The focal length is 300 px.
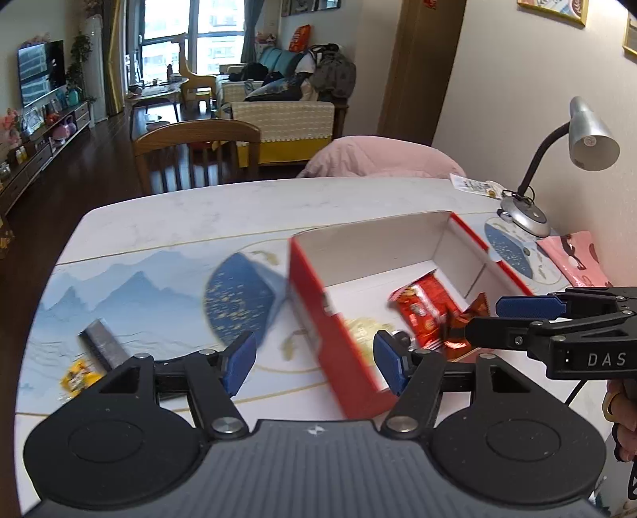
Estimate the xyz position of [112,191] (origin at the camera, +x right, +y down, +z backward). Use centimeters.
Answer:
(-160.1, -58.7, -190.5)

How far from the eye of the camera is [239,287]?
429mm

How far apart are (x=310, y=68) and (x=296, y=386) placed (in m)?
2.212

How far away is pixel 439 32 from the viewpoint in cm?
171.5

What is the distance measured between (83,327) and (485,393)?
0.470 m

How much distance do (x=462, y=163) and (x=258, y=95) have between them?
1.472 meters

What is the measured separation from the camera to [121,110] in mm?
3490

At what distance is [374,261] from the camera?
45.5 cm

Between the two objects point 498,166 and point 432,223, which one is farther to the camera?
point 498,166

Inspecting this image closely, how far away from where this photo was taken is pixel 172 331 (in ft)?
1.178

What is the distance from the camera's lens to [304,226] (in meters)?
0.553

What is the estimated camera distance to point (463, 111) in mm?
1029

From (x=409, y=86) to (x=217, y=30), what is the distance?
3382mm

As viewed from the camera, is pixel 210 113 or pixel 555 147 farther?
pixel 210 113

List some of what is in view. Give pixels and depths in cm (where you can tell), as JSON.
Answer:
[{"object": "wooden chair", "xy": [198, 131], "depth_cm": 88.4}, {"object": "pink bag", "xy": [573, 259]}, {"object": "red snack bag", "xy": [424, 307], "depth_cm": 39.7}, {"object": "pink-covered chair", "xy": [382, 159], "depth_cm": 86.9}, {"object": "red cardboard box", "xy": [342, 351], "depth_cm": 27.8}, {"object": "blue landscape mat", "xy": [159, 295], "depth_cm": 39.8}]

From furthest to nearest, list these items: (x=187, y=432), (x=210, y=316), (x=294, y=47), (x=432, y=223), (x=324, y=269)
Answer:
1. (x=294, y=47)
2. (x=432, y=223)
3. (x=324, y=269)
4. (x=210, y=316)
5. (x=187, y=432)

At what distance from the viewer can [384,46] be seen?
170.6cm

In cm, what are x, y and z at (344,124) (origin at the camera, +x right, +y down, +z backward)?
(22.0, -107.6, -209.1)
